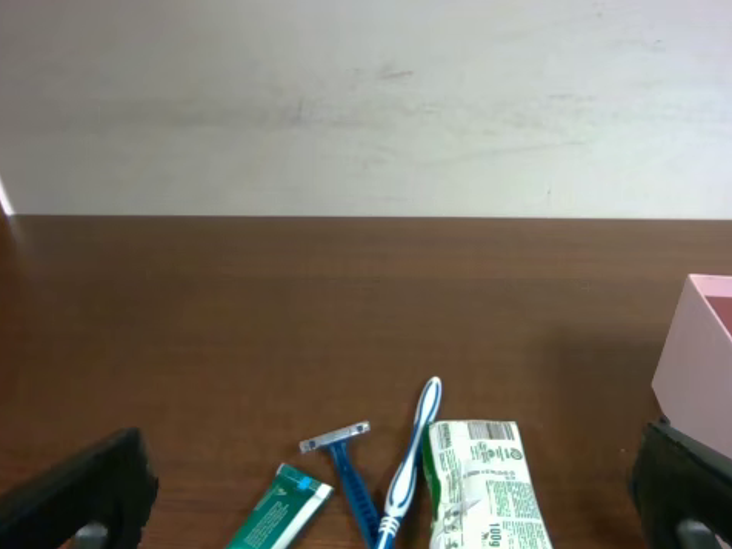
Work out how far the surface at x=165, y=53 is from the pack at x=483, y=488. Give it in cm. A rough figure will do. 56
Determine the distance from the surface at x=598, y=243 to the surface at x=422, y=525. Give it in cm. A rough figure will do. 40
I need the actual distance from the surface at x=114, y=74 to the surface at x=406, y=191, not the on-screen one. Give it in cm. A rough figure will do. 36
